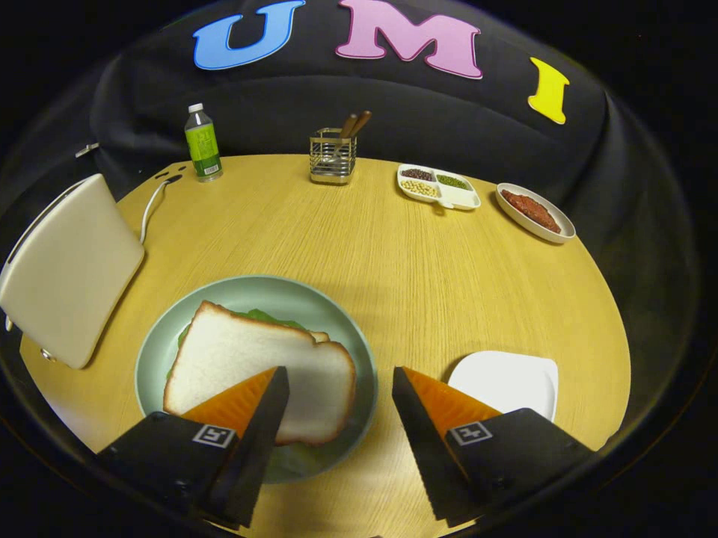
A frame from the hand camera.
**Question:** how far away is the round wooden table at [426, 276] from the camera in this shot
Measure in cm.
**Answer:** 27.9 centimeters

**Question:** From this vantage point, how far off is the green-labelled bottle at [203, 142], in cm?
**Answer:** 37.2 centimeters

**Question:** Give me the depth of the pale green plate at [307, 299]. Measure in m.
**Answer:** 0.218 meters

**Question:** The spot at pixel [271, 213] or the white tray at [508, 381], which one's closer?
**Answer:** the white tray at [508, 381]

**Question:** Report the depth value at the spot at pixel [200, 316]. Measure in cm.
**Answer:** 17.8 centimeters

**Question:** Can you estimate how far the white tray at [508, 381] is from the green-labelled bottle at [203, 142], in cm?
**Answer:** 66.6 centimeters

